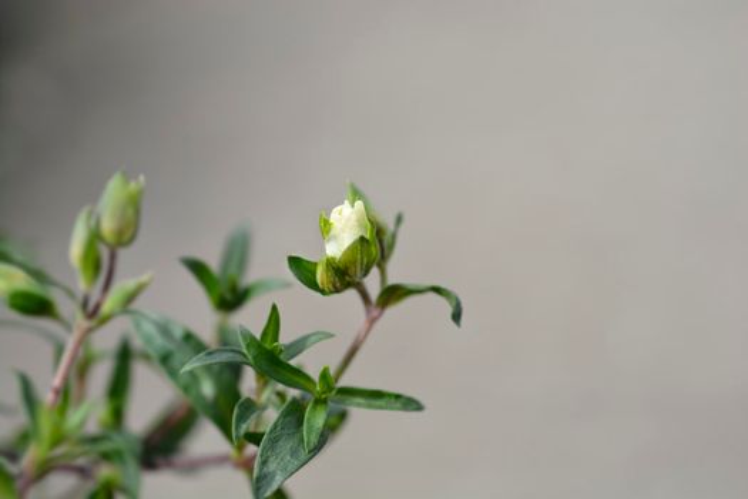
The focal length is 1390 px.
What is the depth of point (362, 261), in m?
0.16
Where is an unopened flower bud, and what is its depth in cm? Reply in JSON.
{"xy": [84, 250], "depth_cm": 18.7}
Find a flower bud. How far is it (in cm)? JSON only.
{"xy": [346, 247], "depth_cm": 15.4}
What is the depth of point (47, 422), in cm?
18.7
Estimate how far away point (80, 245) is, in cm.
18.7
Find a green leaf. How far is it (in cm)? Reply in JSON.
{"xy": [193, 382], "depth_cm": 17.8}
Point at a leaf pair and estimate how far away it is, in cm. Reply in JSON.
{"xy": [230, 275], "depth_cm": 19.6}
